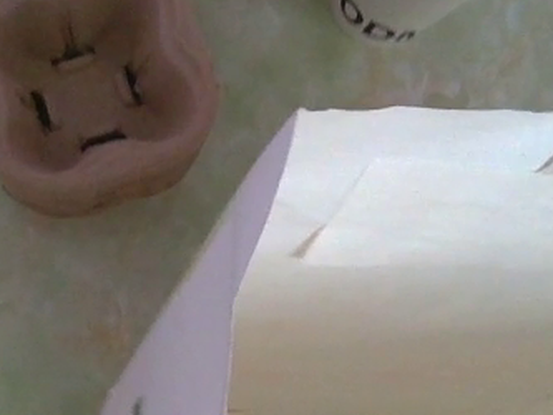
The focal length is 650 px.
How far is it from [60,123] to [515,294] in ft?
0.709

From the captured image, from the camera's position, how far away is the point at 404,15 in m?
0.364

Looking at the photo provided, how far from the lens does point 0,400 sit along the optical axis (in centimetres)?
32.1

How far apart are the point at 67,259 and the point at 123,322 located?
0.046 meters

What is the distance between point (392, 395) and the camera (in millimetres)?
286

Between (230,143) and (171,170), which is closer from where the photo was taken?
(171,170)

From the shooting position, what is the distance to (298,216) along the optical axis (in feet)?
0.444

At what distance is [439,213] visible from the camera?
0.139 metres

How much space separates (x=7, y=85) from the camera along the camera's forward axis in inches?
10.75

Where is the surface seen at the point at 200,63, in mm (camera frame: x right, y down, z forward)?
(-34, -63, 286)

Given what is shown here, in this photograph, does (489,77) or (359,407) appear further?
(489,77)

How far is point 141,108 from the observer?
1.039 feet

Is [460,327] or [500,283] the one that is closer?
[500,283]

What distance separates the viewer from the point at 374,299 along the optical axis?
7.11 inches

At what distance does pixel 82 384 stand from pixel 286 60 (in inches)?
8.66

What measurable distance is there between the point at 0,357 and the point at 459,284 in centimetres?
24.8

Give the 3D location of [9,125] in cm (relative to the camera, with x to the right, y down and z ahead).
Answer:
(-11.3, -3.5, 26.5)

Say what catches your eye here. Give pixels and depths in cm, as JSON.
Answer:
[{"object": "paper bag", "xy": [479, 244], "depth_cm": 15.5}]
